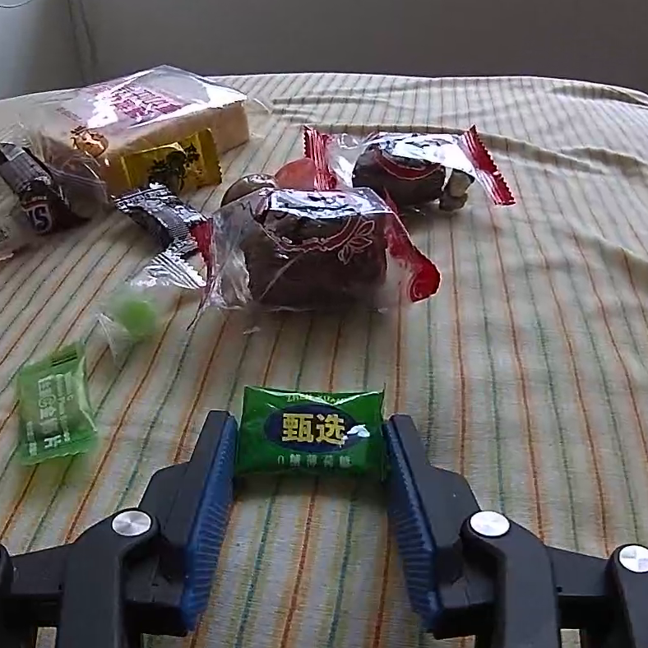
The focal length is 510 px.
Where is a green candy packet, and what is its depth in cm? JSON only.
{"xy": [311, 436], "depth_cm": 11.8}
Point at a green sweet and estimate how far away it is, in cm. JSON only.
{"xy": [136, 315], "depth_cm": 15.0}
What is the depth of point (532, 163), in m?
0.251
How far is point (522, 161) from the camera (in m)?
0.254
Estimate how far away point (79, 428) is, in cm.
12.5
